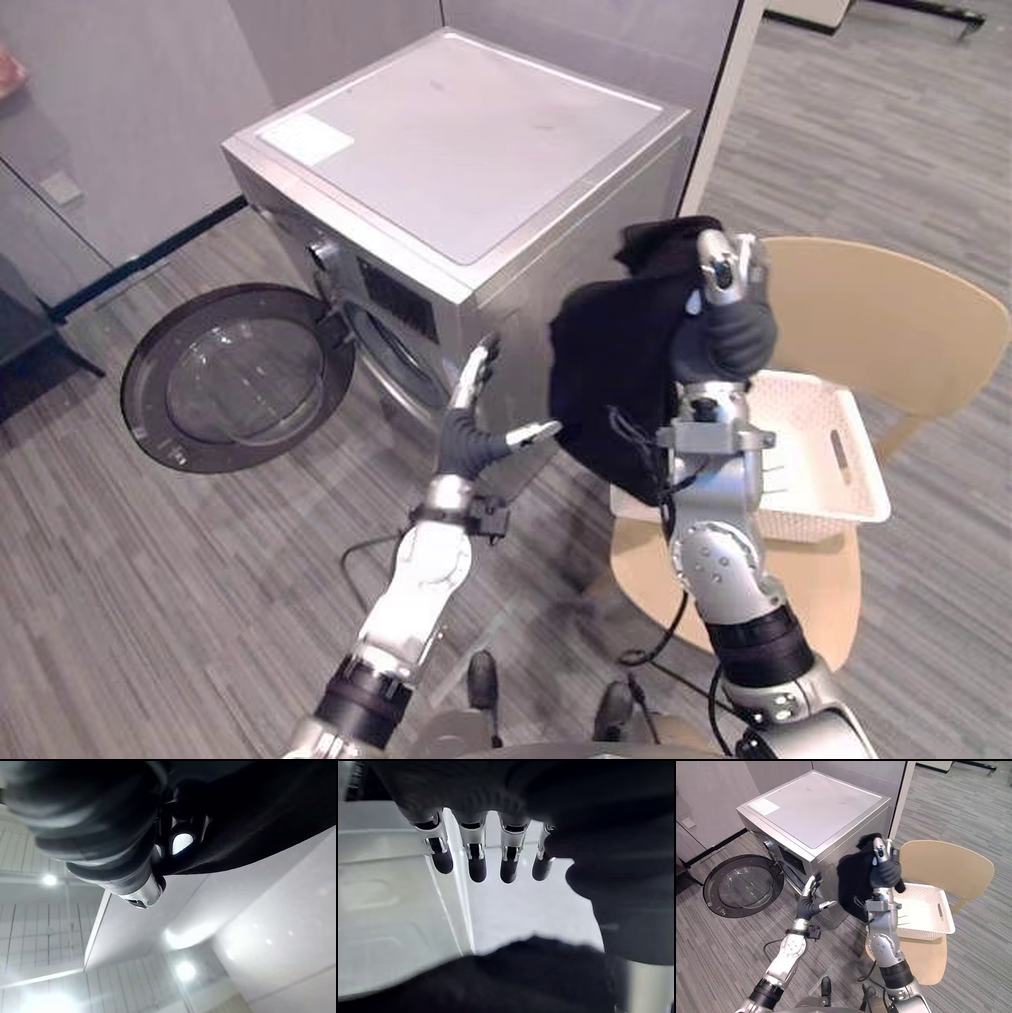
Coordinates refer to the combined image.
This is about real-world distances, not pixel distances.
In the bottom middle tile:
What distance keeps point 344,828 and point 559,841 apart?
224 mm

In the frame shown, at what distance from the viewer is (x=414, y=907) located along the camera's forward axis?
1.049ft

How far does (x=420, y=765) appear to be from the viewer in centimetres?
6.5

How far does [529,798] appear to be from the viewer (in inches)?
2.44

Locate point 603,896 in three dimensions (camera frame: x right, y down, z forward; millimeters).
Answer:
(28, 3, 58)

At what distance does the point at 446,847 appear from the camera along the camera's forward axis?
15.4 centimetres

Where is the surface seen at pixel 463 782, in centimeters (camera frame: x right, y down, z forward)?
(-1.3, -3.2, 7.0)

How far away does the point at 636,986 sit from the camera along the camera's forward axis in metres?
0.061

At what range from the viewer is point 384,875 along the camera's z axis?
261 mm

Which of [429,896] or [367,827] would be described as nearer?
[367,827]

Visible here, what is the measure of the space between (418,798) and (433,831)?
0.052m

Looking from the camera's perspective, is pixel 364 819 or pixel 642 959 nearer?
pixel 642 959

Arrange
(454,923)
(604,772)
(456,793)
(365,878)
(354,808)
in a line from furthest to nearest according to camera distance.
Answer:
(454,923) → (365,878) → (354,808) → (456,793) → (604,772)

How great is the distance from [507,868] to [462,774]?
11.6cm

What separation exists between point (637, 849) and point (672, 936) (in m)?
0.025

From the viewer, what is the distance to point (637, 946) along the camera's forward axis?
57 mm

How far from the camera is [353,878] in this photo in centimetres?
25.5
